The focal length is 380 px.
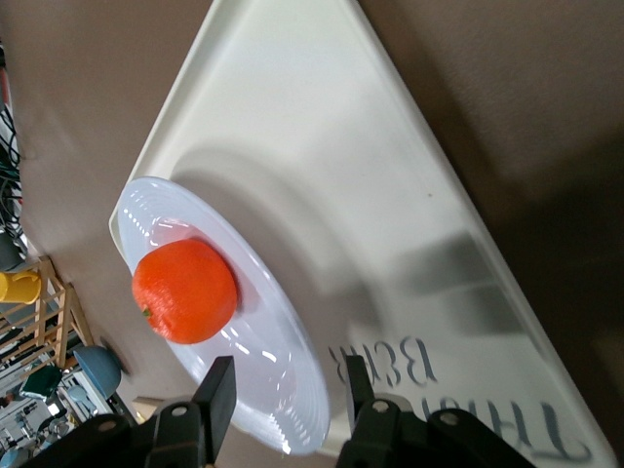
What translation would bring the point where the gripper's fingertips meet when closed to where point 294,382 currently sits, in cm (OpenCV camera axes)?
(-0.3, 4.6, 10.6)

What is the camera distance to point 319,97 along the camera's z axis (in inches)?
6.43

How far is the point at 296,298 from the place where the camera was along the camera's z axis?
0.801ft

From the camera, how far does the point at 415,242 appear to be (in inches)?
6.43

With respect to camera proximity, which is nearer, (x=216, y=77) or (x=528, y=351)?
(x=528, y=351)

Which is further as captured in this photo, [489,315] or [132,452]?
[489,315]

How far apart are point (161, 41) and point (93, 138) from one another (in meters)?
0.19

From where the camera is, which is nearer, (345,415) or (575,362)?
(575,362)

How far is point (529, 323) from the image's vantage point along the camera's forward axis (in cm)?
14.1

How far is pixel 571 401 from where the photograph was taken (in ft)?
0.47

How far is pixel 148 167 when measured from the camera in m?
0.29

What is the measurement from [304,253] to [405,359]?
80 millimetres

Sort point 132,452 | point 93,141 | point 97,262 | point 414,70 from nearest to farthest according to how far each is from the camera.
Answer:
point 132,452 < point 414,70 < point 93,141 < point 97,262

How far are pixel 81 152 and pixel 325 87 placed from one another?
0.35 metres

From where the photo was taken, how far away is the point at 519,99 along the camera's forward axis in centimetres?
11.7

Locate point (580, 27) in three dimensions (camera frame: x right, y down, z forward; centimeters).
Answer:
(7.2, -5.6, 10.1)

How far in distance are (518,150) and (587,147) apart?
0.062 feet

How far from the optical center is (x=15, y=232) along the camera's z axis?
3.018 ft

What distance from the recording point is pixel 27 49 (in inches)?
14.65

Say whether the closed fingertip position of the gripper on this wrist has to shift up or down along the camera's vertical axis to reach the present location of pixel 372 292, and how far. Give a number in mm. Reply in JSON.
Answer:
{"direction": "up", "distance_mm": 31}

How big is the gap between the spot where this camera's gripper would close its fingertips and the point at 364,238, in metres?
0.07

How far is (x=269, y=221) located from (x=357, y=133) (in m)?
0.09

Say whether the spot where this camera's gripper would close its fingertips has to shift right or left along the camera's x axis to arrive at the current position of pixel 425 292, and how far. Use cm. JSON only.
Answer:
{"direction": "right", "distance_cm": 6.2}

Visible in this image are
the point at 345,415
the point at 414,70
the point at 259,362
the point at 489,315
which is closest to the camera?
the point at 414,70

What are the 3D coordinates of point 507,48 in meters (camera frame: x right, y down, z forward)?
(0.059, -0.057, 0.113)

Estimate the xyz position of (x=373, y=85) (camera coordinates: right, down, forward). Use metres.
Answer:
(0.023, -0.057, 0.144)

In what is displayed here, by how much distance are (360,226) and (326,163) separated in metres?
0.03
